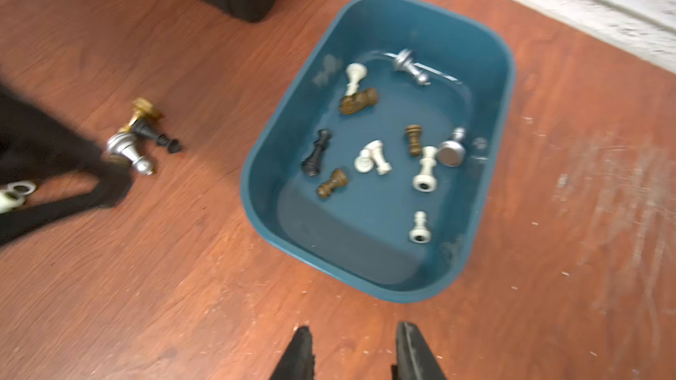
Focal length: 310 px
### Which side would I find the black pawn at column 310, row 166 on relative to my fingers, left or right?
left

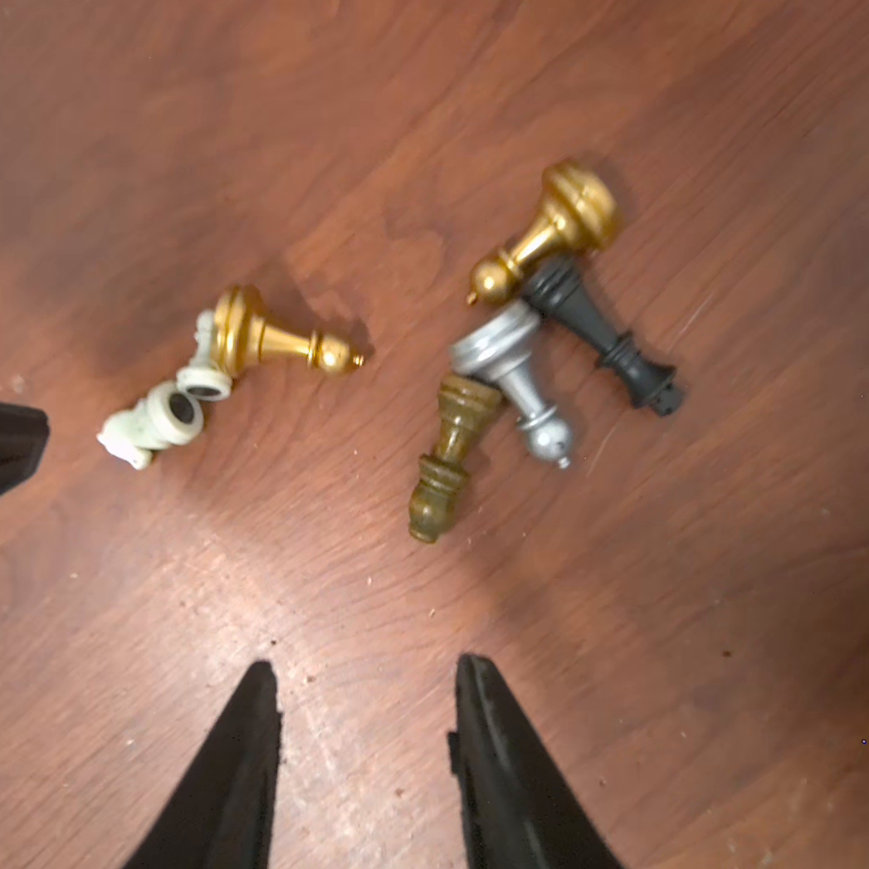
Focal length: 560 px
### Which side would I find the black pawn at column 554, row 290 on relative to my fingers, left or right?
right

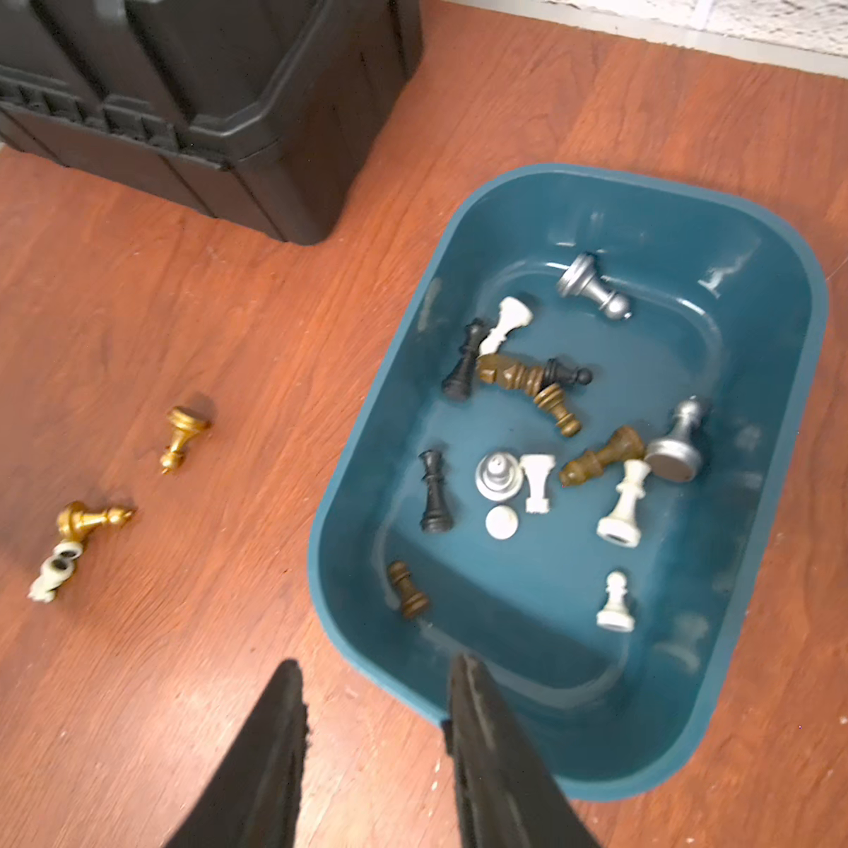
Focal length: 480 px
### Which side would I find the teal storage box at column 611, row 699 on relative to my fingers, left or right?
right

